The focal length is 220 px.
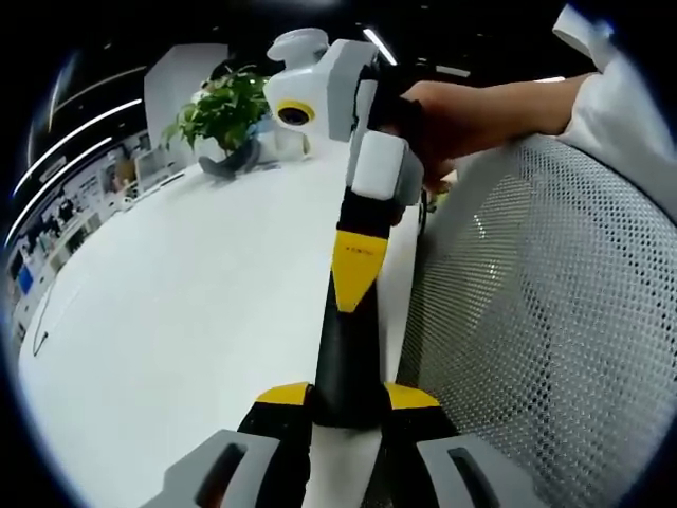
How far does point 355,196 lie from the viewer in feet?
0.330

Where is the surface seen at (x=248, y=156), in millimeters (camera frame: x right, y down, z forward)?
(-275, -310, 502)

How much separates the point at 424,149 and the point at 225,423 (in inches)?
8.85

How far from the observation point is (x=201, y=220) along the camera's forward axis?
313 millimetres

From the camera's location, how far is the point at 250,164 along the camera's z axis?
1.671 ft

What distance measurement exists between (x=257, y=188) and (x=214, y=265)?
23.6 centimetres

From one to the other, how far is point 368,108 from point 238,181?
474mm

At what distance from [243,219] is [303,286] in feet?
0.590

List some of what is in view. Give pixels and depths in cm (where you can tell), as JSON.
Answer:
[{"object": "thin black cable", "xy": [42, 340]}, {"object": "white table", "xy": [190, 318], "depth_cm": 16.5}, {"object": "black remote control", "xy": [343, 354], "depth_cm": 11.9}, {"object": "potted plant", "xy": [222, 107], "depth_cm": 40.2}]

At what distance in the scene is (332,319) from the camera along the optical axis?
13.2cm

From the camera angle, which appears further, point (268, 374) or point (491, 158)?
point (491, 158)

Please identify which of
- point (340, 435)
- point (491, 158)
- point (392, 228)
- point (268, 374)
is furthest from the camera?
point (392, 228)

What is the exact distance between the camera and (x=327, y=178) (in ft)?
1.351

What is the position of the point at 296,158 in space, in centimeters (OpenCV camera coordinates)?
(-14.9, -31.4, 55.7)

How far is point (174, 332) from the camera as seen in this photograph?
151 mm

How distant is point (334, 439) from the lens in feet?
0.327

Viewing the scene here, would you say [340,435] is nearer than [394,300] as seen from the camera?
Yes

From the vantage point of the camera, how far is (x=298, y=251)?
0.761 feet
